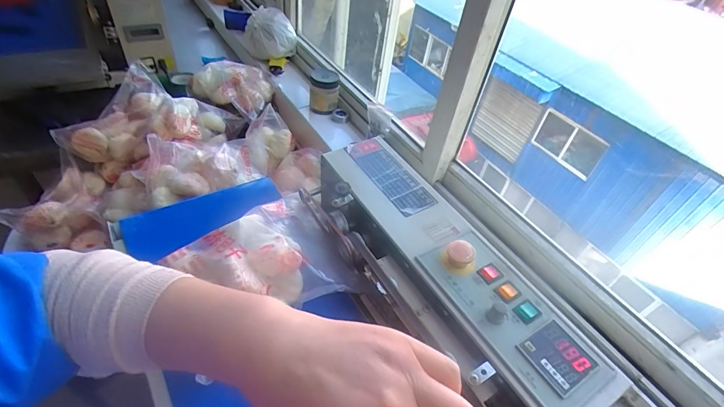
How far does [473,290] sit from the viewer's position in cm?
52.2

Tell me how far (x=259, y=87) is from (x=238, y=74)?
0.080 meters

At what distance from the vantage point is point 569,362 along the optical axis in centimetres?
45.5

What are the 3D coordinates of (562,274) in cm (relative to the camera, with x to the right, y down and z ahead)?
(40.4, 14.4, 77.1)

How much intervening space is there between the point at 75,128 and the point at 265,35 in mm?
631

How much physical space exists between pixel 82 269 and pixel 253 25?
1244 millimetres

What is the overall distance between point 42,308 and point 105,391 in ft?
3.435

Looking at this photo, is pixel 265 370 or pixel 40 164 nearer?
pixel 265 370

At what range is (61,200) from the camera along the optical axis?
89.0 cm

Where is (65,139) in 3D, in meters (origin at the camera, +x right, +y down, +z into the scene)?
(-0.728, -0.158, 0.939)

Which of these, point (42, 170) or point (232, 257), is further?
point (42, 170)

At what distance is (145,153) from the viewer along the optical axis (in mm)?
1032

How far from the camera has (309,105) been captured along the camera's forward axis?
114.6 cm

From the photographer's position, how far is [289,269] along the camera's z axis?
54.4cm

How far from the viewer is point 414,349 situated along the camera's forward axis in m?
0.220

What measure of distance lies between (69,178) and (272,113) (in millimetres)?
524

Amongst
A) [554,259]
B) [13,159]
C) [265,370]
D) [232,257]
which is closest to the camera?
[265,370]

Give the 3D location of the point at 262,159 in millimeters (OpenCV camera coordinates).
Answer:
(-261, -115, 1003)

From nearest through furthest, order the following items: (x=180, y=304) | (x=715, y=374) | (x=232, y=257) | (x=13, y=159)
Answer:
(x=180, y=304) < (x=232, y=257) < (x=715, y=374) < (x=13, y=159)

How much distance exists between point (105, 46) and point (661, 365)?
5.140ft

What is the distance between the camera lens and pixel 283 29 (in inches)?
48.79

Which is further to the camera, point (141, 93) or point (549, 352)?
point (141, 93)

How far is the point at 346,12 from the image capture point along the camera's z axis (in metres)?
1.716
